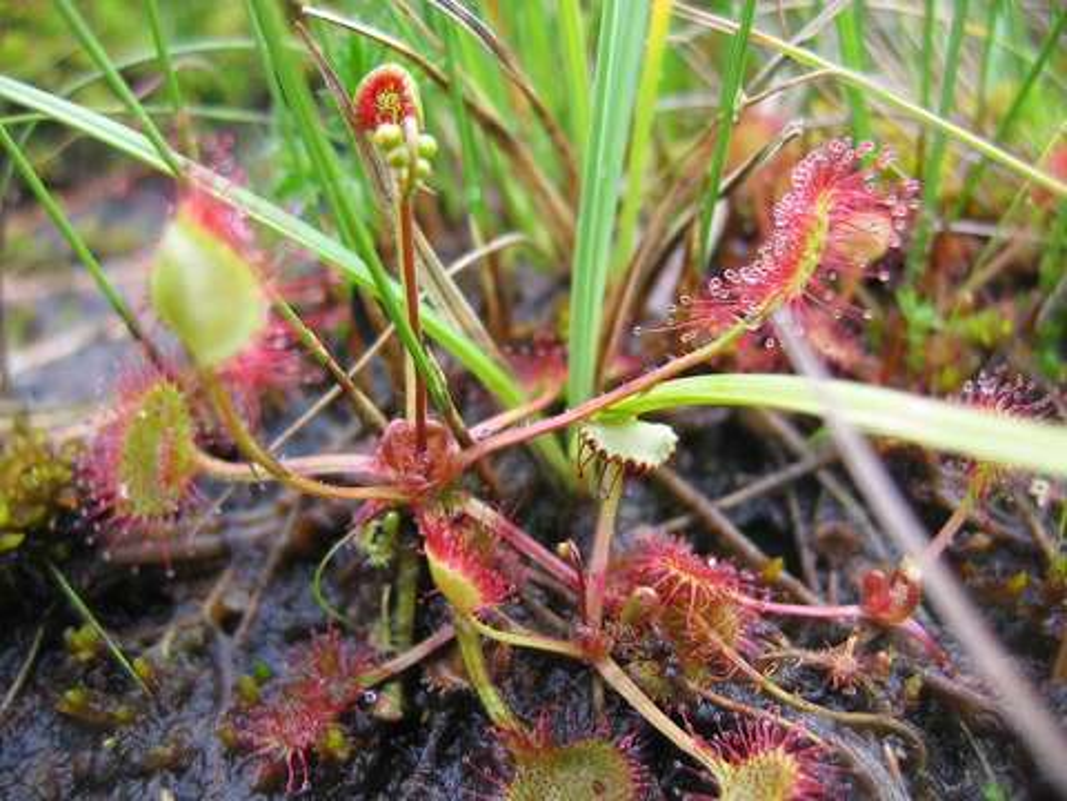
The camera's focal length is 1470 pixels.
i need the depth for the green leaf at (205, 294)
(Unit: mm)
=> 86
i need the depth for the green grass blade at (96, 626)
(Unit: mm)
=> 112
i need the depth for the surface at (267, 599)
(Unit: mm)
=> 122
